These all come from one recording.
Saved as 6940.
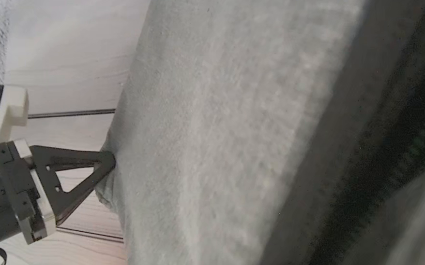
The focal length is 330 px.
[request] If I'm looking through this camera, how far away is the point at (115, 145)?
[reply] 12.7 inches.
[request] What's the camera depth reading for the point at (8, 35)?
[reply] 14.2 inches.
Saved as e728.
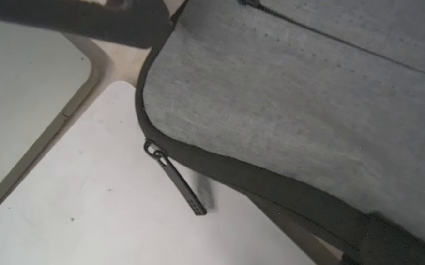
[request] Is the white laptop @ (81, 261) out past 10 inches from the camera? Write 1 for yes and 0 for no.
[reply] 0
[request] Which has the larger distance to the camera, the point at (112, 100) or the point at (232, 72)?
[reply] The point at (112, 100).
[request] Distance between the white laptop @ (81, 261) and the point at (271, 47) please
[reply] 5.2 inches.
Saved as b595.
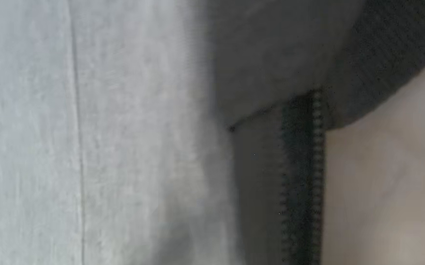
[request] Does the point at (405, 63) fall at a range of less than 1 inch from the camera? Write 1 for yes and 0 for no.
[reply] 0
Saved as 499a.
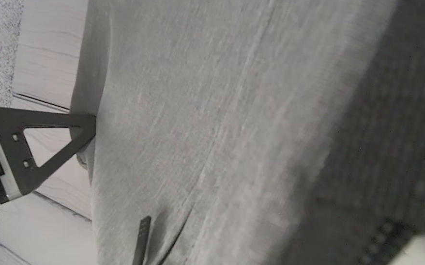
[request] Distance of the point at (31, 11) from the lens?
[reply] 16.5 inches.
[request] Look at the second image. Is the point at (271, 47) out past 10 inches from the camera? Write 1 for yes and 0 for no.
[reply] 0
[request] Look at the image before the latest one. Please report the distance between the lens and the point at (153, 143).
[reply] 3.1 inches.
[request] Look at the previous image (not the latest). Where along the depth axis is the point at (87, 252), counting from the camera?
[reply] 4.4 inches.
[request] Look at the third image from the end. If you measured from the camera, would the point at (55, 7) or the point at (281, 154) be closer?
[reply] The point at (55, 7).
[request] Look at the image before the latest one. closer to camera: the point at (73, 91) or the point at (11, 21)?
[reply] The point at (73, 91).
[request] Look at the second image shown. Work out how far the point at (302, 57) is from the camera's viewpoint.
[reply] 5.1 inches.
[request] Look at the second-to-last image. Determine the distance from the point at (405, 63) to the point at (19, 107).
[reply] 5.7 inches.
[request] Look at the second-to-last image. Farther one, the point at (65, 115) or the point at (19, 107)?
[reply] The point at (19, 107).
